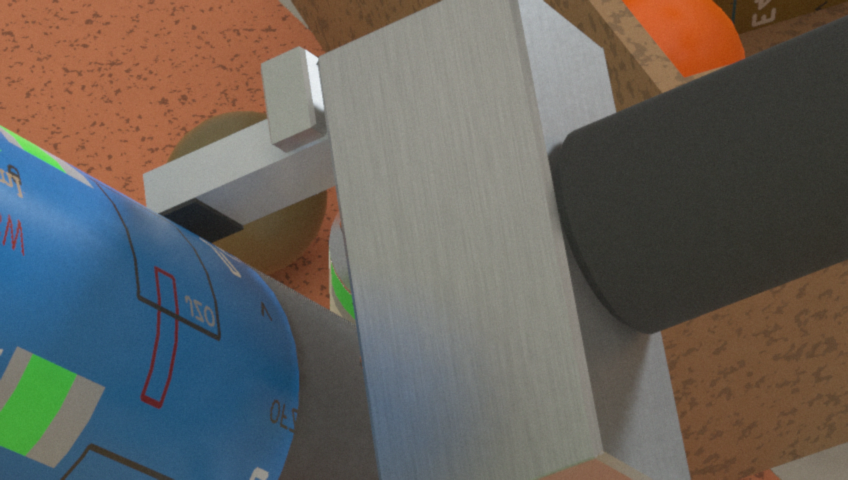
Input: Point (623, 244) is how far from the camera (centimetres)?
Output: Approximately 59.3cm
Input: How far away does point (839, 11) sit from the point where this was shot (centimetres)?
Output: Approximately 107.9cm
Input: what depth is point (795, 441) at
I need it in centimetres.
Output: Approximately 90.8cm
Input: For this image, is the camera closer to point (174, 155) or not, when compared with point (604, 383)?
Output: No
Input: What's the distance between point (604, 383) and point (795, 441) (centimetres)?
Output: Approximately 32.9cm
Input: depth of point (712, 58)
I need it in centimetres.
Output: Approximately 97.6cm
